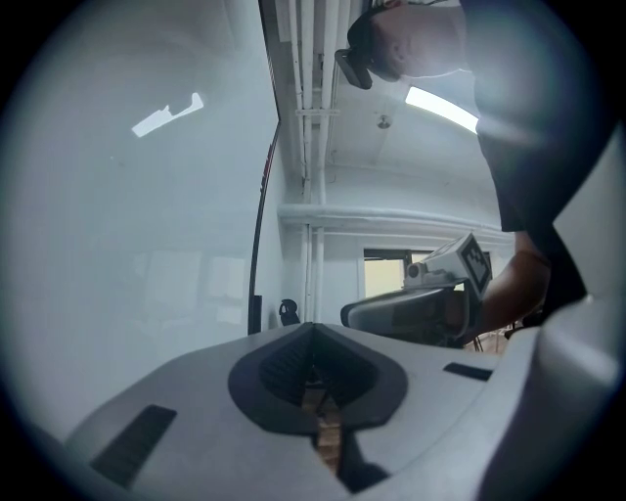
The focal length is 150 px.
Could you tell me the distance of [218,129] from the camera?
0.147 m

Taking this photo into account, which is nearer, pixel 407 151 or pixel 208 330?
pixel 208 330

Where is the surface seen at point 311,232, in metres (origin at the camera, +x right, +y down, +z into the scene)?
(-0.026, -0.256, 1.976)

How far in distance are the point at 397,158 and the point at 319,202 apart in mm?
1751

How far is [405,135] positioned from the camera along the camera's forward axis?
65.92 inches

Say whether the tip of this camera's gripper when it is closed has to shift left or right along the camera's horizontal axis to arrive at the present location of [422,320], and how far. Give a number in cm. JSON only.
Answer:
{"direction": "right", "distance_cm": 9.4}

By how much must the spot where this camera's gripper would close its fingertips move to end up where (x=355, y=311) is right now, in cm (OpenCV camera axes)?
(3.2, 0.4, 2.1)

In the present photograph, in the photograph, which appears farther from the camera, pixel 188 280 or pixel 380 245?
pixel 380 245

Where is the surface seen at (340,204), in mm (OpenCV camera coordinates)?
(394, -681, 2043)

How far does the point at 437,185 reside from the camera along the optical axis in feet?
7.452

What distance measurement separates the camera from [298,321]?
64.24 inches

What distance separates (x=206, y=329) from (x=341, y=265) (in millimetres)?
1980

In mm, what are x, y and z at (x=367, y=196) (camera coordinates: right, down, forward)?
(821, -842, 2097)

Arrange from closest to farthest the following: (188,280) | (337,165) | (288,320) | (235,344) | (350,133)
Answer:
(235,344) → (188,280) → (288,320) → (350,133) → (337,165)

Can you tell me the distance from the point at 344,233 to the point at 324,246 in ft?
1.192

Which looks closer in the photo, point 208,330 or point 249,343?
point 249,343

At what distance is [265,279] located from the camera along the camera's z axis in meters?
1.382

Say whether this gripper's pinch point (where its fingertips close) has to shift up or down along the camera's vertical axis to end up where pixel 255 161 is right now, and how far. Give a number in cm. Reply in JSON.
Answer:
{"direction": "up", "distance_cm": 24.9}

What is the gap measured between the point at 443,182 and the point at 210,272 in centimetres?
379.9

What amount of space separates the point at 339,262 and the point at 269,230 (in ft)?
3.573

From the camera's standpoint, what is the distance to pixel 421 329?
11.3 cm

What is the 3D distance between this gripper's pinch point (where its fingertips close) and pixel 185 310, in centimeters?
14.6

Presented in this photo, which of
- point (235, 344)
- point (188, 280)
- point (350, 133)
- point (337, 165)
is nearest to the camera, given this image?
point (235, 344)

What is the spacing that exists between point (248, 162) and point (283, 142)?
6.270ft

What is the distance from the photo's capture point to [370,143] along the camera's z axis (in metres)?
1.935

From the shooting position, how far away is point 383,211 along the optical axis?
1659 millimetres

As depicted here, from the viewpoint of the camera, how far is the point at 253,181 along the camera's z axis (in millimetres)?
285
